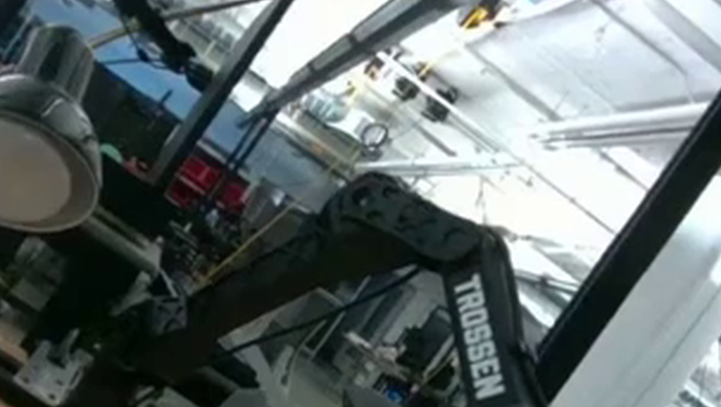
How far from the camera would you say the spot at x=358, y=189 is? (in metres) Leave out the unit.
Answer: 0.67
From where this photo was taken, how far away is the spot at x=693, y=305? (in metres) Leave out the unit.
Answer: 4.02
Can you tell how far the spot at x=705, y=222 is from the camera? (in metres) Leave out the unit.
Answer: 4.11
depth of the spot at x=184, y=320
(in metres) Leave out the unit.
Answer: 0.71
Kindly provide the distance between the spot at x=467, y=58 and the spot at x=358, y=189. (in metres) Leave out the unit.
Answer: 4.56
